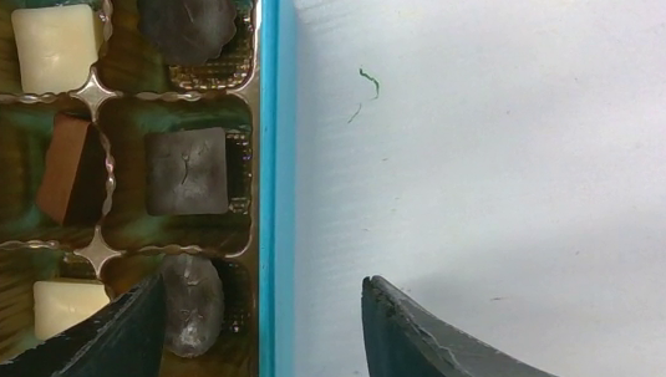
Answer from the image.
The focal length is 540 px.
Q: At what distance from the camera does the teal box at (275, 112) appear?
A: 13.3 centimeters.
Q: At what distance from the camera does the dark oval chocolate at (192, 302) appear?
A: 16.1 centimeters.
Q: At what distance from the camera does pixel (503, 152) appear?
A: 18.8 centimeters.
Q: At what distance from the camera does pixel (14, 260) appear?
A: 16.2 centimeters.
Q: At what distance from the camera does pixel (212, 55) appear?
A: 16.0 centimeters.
